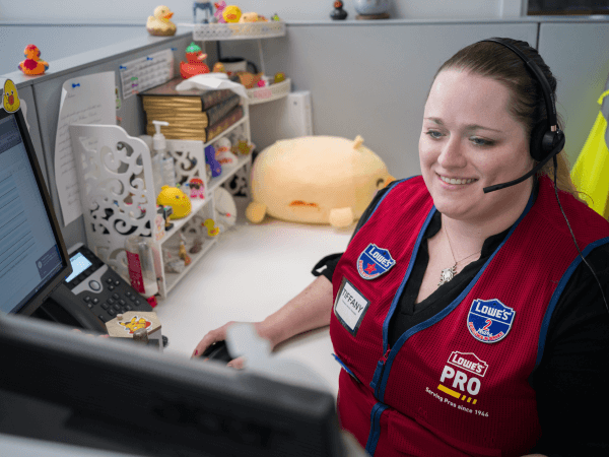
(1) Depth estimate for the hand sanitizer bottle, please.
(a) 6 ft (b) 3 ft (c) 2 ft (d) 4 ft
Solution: a
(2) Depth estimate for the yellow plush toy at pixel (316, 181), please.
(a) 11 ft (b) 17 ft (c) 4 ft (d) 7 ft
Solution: d
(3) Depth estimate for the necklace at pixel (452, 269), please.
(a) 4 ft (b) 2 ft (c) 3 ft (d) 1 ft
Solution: a
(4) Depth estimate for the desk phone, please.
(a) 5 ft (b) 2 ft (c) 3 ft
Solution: a
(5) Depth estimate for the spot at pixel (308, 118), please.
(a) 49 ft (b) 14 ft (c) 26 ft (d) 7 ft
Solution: d
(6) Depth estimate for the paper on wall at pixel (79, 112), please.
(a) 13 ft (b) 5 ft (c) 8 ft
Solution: b
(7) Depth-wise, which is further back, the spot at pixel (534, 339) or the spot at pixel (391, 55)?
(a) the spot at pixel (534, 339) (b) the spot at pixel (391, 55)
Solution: b
